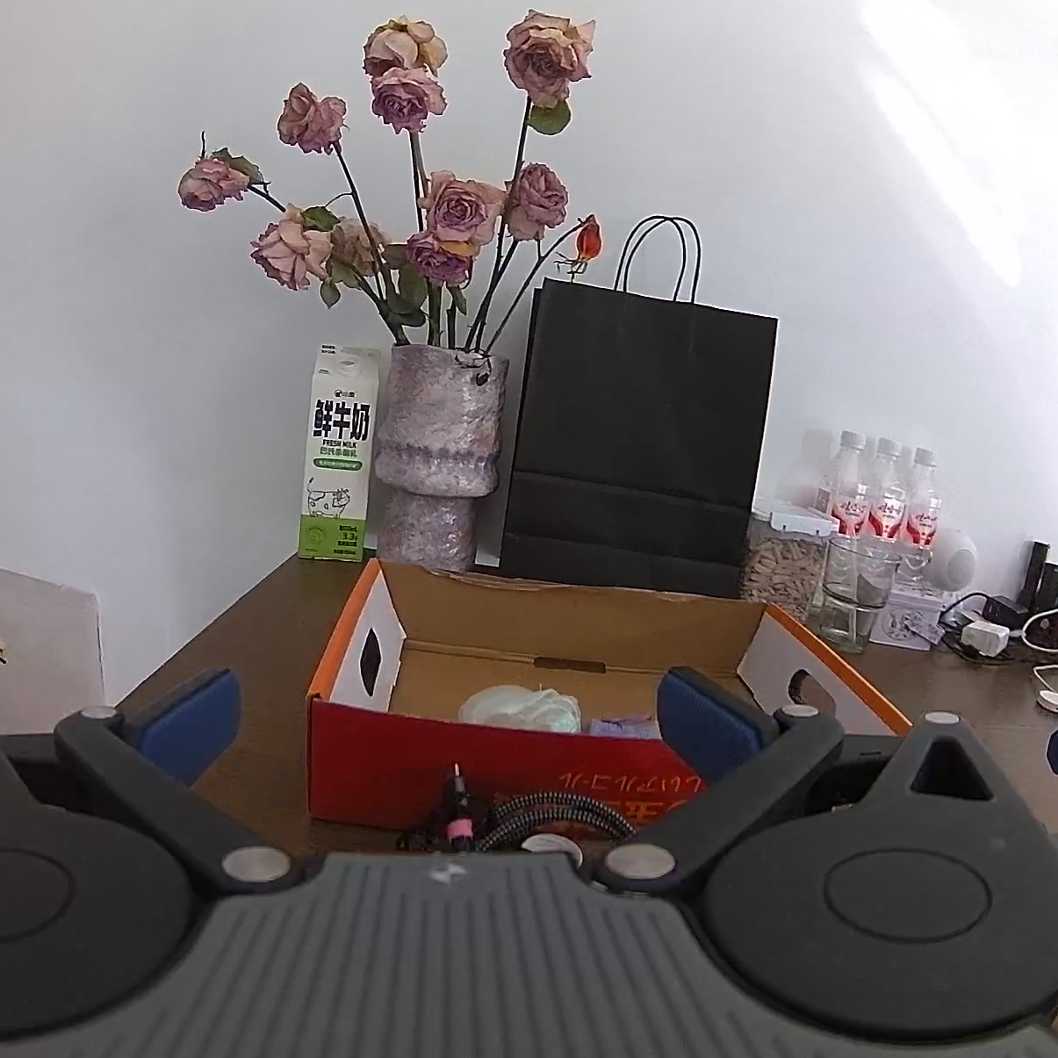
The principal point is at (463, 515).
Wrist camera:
Operator: Give the position of the vase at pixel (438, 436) in the camera frame (x forward, y right, z down), in inches.
Robot: (25.4, -0.5, -2.9)
